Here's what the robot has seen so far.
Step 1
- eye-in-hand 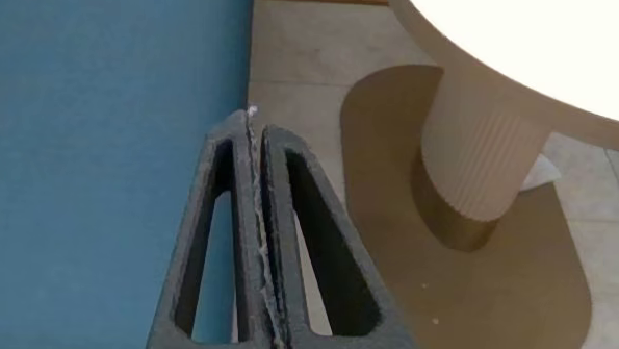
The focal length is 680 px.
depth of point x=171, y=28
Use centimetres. Approx. 78.4 centimetres.
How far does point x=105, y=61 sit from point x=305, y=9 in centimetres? Approx. 96.7 centimetres.
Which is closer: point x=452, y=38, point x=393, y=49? Point x=452, y=38.
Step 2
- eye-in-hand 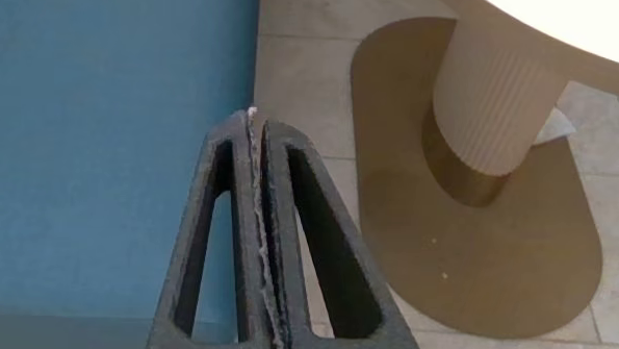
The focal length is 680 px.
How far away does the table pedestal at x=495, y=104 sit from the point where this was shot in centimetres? Approx. 103.3 centimetres.
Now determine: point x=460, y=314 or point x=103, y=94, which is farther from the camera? Point x=460, y=314.
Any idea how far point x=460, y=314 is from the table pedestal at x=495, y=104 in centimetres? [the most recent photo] Approx. 31.8 centimetres.
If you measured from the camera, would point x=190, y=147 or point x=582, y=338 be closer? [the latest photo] Point x=190, y=147.
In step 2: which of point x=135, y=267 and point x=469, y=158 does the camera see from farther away Point x=469, y=158.
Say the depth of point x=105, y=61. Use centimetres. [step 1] Approx. 73.1 centimetres.
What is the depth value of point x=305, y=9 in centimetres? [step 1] Approx. 163.6 centimetres.
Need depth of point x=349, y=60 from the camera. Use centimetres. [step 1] Approx. 153.1 centimetres.
